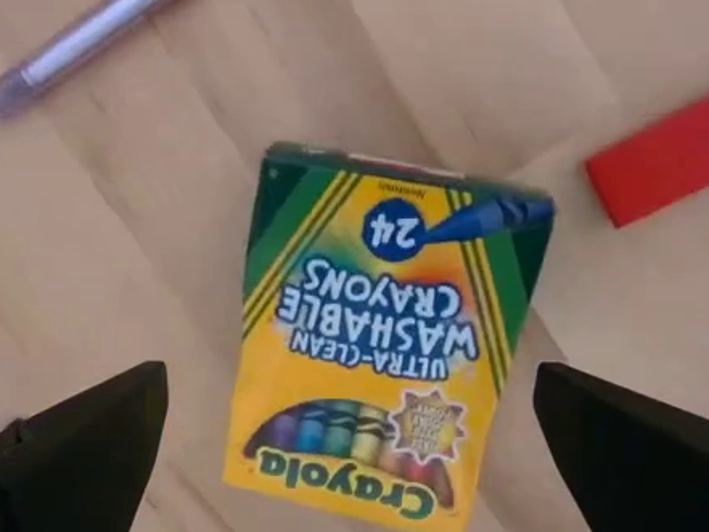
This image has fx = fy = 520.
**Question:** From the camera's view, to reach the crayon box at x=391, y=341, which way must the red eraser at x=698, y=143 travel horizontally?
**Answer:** Left.

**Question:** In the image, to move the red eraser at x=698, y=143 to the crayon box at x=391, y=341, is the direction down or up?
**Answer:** Down.

